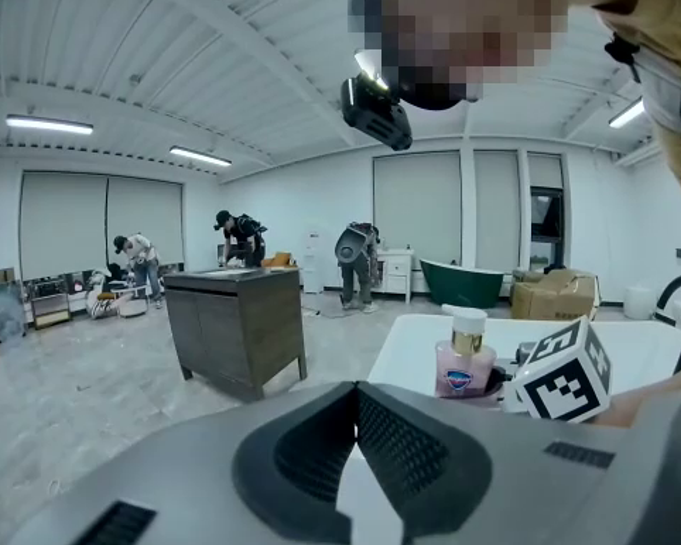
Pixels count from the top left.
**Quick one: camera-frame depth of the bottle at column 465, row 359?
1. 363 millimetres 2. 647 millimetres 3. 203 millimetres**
3

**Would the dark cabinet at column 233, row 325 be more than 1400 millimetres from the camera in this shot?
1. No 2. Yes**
1

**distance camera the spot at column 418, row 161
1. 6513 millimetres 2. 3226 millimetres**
2

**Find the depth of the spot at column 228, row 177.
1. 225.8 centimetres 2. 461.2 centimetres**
2

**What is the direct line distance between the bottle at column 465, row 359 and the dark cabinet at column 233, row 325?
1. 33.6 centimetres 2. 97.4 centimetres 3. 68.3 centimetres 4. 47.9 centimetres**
2

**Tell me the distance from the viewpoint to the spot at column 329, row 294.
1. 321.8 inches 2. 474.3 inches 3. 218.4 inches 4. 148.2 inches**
4

